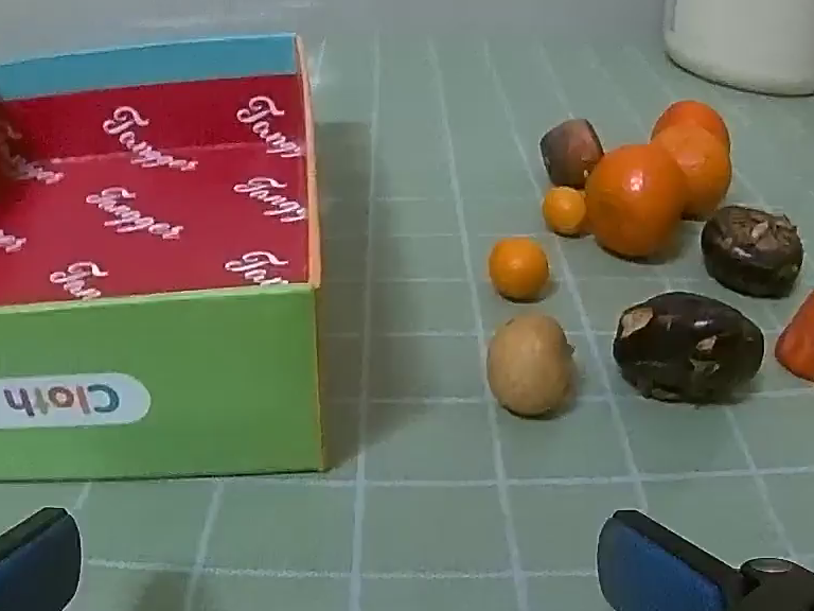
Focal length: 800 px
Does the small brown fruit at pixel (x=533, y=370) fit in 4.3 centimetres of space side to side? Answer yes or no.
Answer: Yes.
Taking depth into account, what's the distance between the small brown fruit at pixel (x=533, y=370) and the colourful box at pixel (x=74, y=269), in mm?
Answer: Around 183 millimetres.
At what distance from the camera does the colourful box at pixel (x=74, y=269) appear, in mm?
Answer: Around 300 millimetres.
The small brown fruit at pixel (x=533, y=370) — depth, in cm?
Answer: Around 21.2 centimetres.
